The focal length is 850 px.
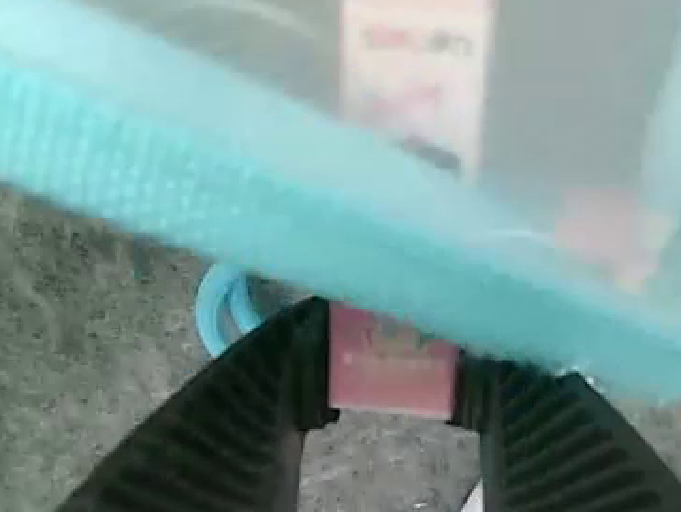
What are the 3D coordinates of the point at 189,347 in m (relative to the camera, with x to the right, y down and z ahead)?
(-0.036, 0.021, 0.212)

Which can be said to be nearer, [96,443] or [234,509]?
[234,509]

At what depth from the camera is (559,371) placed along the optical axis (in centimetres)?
11.5

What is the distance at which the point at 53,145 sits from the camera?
9.3cm

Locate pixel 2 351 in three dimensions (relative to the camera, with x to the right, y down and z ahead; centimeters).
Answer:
(-8.0, 2.2, 21.8)

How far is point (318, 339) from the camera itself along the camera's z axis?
118mm

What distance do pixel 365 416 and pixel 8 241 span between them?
0.303ft

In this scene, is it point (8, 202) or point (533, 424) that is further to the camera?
point (8, 202)

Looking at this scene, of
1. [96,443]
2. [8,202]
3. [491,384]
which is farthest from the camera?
[96,443]

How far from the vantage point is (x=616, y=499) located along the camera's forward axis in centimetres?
9.0

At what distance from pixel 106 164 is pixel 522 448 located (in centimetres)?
5.7

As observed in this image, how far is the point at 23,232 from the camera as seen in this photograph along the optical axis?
0.667ft

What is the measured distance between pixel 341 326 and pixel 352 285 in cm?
1.4

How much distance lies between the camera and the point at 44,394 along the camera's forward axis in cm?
22.2

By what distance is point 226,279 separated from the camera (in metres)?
0.200

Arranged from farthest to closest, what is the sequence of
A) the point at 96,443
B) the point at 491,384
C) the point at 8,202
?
the point at 96,443 → the point at 8,202 → the point at 491,384

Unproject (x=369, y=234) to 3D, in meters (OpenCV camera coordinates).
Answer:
(0.004, -0.003, 0.104)

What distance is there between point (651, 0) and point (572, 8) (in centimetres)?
1.5

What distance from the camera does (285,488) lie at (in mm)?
99

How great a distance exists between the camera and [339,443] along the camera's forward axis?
219 millimetres

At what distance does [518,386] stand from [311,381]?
0.089 feet

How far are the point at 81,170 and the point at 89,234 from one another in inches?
4.37
